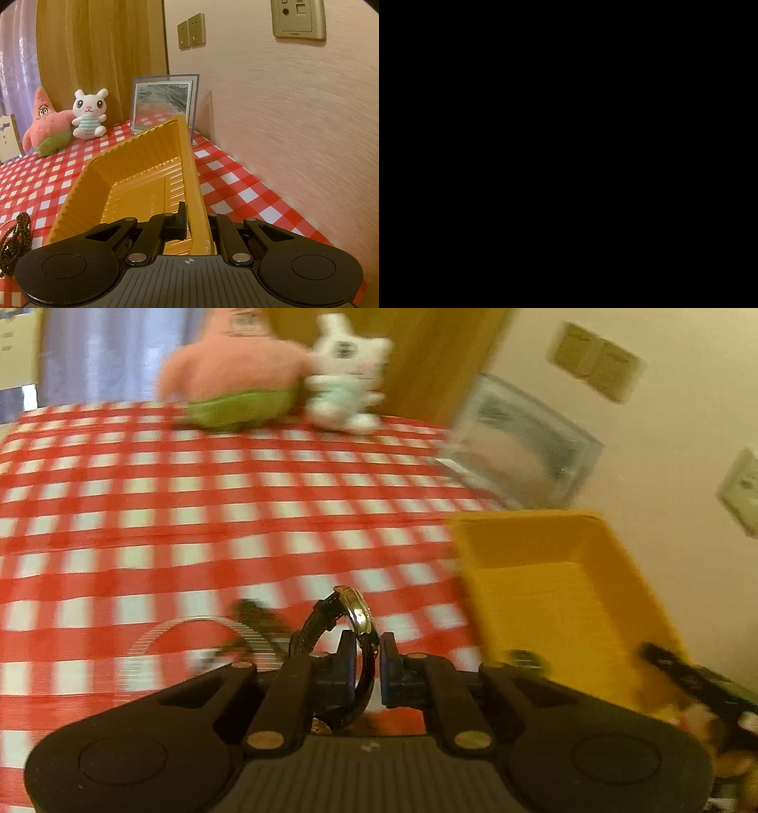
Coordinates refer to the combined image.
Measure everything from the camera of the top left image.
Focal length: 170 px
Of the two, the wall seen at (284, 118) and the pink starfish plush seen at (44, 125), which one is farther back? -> The pink starfish plush
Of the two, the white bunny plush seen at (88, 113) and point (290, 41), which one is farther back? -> The white bunny plush seen at (88, 113)
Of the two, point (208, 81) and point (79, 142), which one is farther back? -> Point (79, 142)
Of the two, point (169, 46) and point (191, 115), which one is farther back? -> Point (169, 46)
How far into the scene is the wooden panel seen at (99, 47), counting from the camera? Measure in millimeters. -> 471 mm
